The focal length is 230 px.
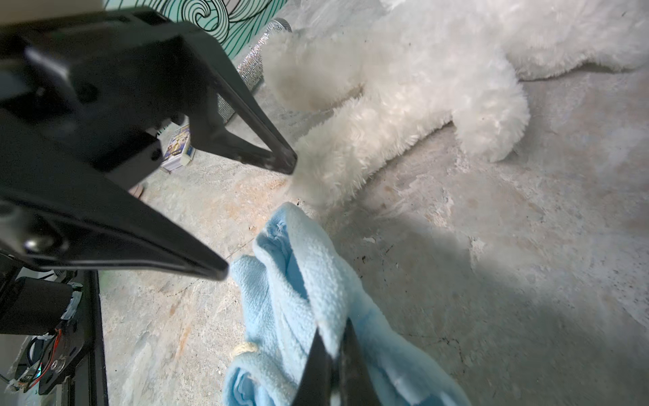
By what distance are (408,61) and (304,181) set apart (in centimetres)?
12.1

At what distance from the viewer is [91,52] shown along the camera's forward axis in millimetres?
85

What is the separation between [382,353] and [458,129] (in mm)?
149

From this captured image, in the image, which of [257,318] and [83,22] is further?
[257,318]

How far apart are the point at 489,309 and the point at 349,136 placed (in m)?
0.148

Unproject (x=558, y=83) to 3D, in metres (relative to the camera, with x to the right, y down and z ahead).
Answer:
(0.196, -0.096, 0.200)

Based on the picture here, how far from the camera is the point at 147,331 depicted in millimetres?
261

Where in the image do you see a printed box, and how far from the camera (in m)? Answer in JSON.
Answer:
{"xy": [179, 147], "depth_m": 0.415}

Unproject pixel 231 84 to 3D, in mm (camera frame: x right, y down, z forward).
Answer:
(-54, -57, 120)

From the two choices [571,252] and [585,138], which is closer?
[571,252]

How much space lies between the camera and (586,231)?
145 millimetres

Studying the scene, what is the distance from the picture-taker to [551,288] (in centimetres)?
14.0

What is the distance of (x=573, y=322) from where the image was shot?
0.129 m

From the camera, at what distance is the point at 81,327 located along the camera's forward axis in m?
0.297

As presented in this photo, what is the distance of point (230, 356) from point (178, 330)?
8.2 cm

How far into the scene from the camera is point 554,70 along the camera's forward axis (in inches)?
7.26

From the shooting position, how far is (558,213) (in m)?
0.156

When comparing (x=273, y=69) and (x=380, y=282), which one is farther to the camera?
(x=273, y=69)
